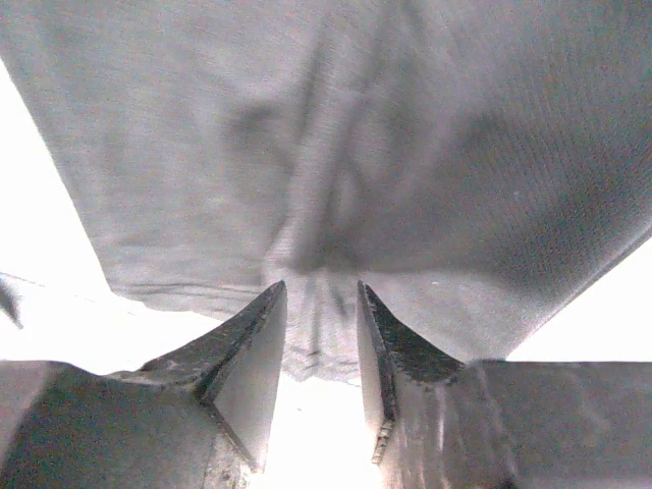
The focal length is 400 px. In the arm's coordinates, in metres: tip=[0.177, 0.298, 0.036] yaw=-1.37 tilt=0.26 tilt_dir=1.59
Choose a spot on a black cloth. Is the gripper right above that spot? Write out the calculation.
Black cloth: at (442, 152)
Going straight down, the gripper lands at: (334, 253)
Error right in the image: about 0.034 m
Error up in the image: about 0.051 m
Image right, in the arm's axes = (cos(yaw), sin(yaw)) = (cos(-1.37), sin(-1.37)) = (0.199, -0.980)
Image up, in the arm's axes = (-sin(yaw), cos(yaw)) = (0.980, 0.199)
Move = error right * image right + error up * image up = 0.034 * (0.199, -0.980) + 0.051 * (0.980, 0.199) = (0.057, -0.023) m
Goal = tip + move = (0.177, 0.298) + (0.057, -0.023) = (0.234, 0.275) m
Distance to move = sqrt(0.057^2 + (-0.023)^2) = 0.061 m
Lined up (within 0.02 m)? 0.061 >= 0.02, so no
